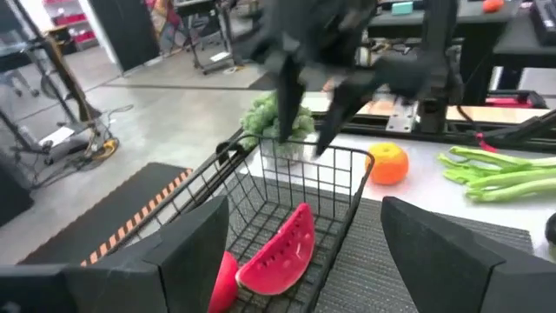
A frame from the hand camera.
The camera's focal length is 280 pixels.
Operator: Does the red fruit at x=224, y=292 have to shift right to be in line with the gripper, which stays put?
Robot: yes
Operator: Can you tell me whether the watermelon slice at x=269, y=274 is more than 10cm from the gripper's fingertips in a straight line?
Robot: yes
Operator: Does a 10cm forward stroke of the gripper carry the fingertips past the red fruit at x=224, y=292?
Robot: no
